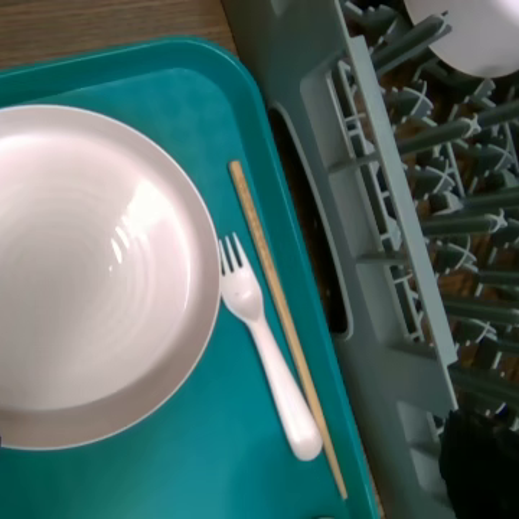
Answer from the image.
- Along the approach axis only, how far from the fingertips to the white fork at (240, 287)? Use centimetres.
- 18.4 cm
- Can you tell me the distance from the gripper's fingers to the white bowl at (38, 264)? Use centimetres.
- 20.1 cm
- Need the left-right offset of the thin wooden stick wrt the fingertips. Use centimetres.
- 1.3 cm right
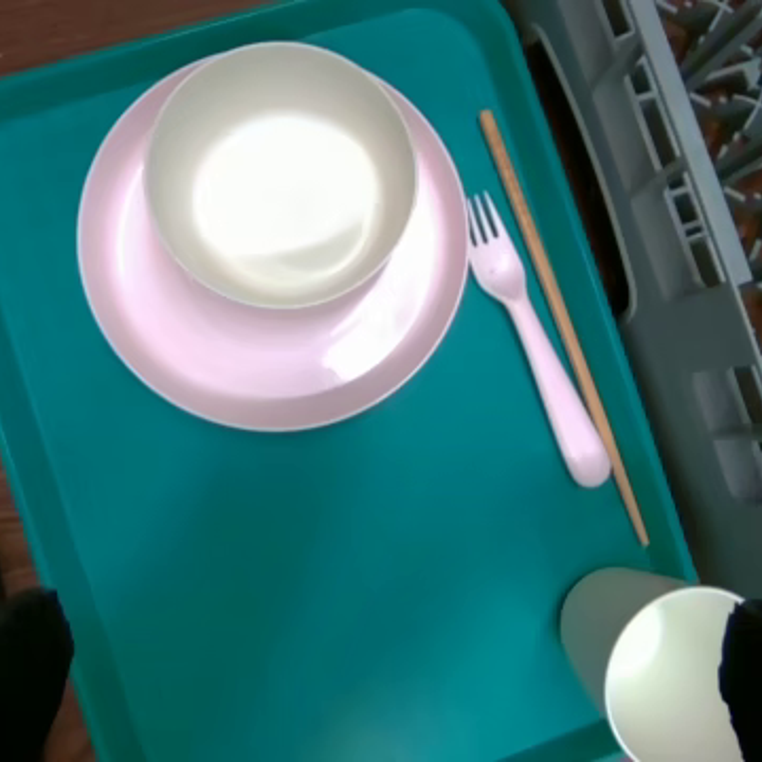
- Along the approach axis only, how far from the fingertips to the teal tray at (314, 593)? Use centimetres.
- 19.1 cm
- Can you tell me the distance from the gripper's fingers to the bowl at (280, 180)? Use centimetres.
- 28.9 cm
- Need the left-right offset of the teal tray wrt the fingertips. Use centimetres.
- 4.1 cm left
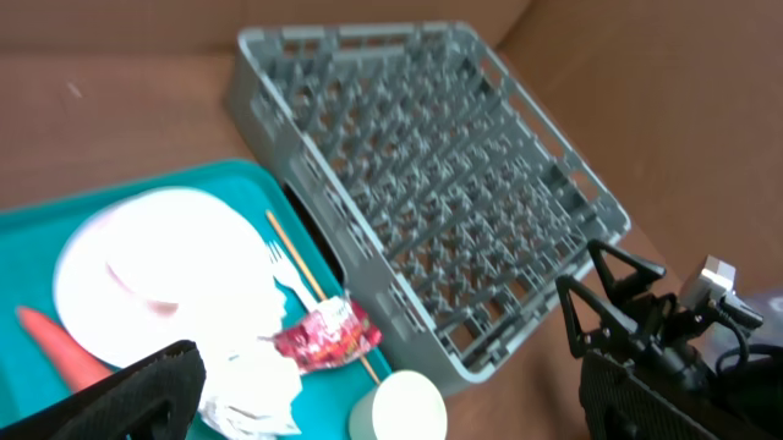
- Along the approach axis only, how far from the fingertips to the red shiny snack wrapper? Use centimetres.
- 25.4 cm
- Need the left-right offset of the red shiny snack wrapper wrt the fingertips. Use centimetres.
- 6.0 cm left
